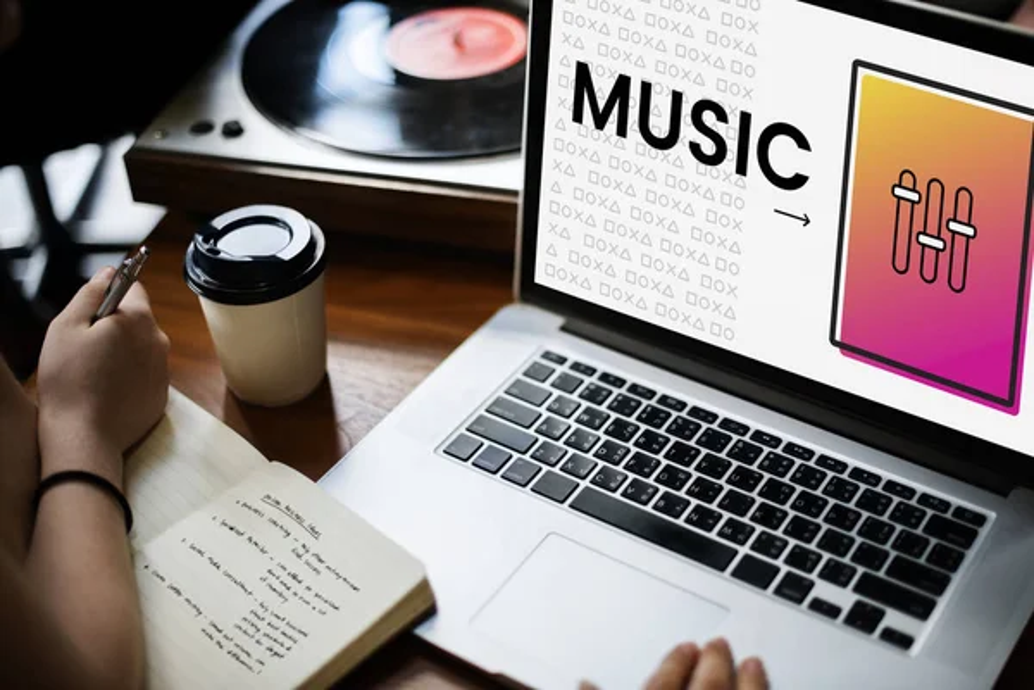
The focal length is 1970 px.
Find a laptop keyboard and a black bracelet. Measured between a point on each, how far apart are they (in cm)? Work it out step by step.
Laptop keyboard: pixel (726, 495), depth ≈ 104.4 cm
Black bracelet: pixel (90, 482), depth ≈ 102.8 cm
Gap in the image plane ≈ 33.3 cm
Depth gap = 104.4 − 102.8 = 1.6 cm
Distance = √(gap in the image plane² + depth gap²) = √(33.3² + 1.6²) = 33.3 cm
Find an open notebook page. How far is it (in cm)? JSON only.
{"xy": [183, 466], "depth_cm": 107.8}
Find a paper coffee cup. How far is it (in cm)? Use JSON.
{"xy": [262, 301], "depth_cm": 107.4}
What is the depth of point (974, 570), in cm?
100.3
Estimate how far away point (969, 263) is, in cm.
100.5
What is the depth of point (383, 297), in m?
1.217
